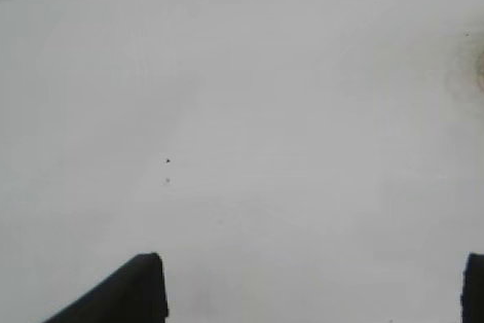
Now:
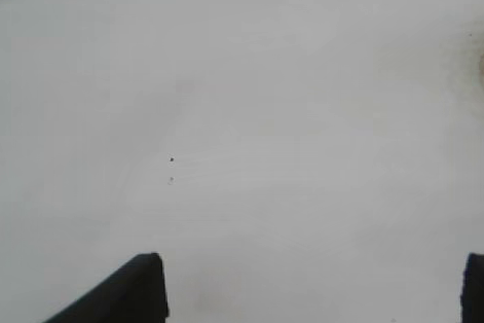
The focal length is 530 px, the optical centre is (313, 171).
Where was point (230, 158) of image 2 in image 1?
[227, 159]
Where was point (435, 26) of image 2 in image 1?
[432, 26]
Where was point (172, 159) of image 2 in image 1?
[168, 161]
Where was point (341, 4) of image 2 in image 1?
[338, 4]
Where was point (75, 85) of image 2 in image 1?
[71, 86]
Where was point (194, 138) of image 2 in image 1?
[191, 138]
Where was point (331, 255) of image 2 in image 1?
[328, 256]
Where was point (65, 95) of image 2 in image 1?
[61, 95]
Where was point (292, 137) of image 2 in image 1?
[289, 137]
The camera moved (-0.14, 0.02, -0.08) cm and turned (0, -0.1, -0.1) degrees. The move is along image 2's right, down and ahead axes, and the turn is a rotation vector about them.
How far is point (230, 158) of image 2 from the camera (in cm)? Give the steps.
In image 1: (227, 159)
Lens distortion: small
With the camera's turn undone = (227, 159) rotated by (0, 0.1, 0.1) degrees = (228, 159)
Shift in x = 228 − 230 = -2 px, too small to triangulate
Estimated depth ≈ 42.7 cm
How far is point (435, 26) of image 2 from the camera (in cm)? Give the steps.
In image 1: (432, 26)
Lens distortion: small
With the camera's turn undone = (432, 26) rotated by (0, 0.1, 0.1) degrees = (433, 26)
Shift in x = 433 − 435 = -2 px, too small to triangulate
Estimated depth ≈ 51.8 cm
